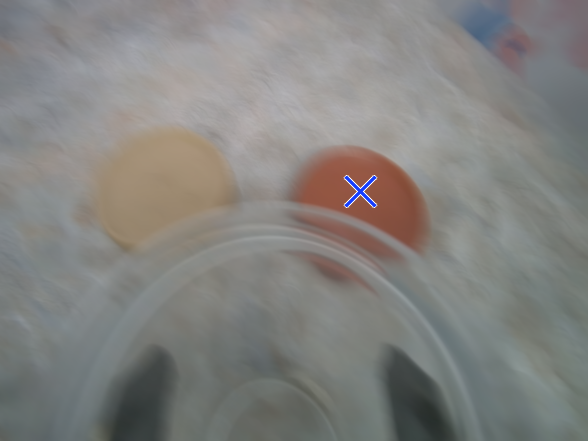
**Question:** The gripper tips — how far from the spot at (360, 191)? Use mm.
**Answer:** 111

